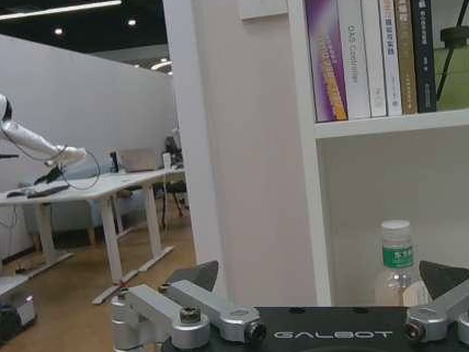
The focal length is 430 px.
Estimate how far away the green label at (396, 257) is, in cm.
55.9
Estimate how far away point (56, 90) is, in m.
4.700
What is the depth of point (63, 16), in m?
6.222
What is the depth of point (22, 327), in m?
2.564
